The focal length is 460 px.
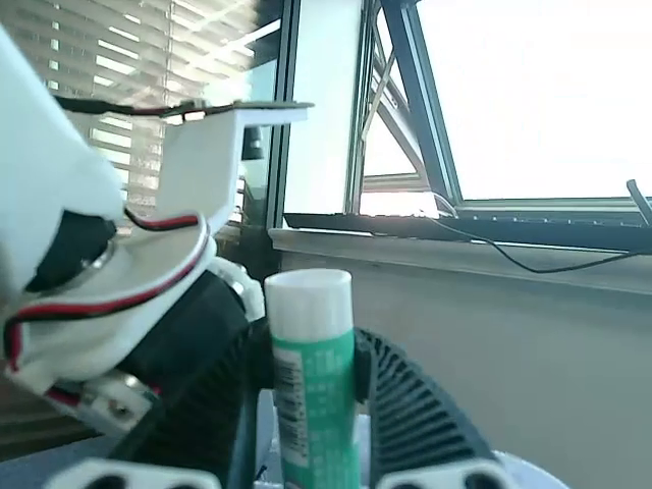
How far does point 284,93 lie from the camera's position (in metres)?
0.765

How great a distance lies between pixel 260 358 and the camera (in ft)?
0.364

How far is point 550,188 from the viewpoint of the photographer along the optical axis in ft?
2.694

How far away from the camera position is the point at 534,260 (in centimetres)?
39.2

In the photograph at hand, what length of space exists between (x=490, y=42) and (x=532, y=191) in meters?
0.273

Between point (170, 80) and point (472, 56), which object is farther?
point (472, 56)

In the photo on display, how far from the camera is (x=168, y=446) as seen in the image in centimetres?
8.0

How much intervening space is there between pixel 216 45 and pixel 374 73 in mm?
342

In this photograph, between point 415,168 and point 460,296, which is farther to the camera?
point 415,168

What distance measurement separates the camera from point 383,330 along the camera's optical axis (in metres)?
0.556

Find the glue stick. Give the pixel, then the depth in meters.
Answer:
(312, 387), 0.108 meters

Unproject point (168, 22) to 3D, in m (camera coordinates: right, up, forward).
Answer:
(-0.241, 0.317, 0.658)

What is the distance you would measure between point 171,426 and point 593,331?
384mm

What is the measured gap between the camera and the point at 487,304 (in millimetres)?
452

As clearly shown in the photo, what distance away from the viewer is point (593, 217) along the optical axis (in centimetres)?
75.1

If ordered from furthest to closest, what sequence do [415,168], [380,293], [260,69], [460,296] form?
[415,168]
[260,69]
[380,293]
[460,296]

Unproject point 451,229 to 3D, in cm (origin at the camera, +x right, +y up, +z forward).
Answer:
(11.2, 1.5, 44.9)

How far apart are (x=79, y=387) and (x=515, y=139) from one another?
0.861 metres
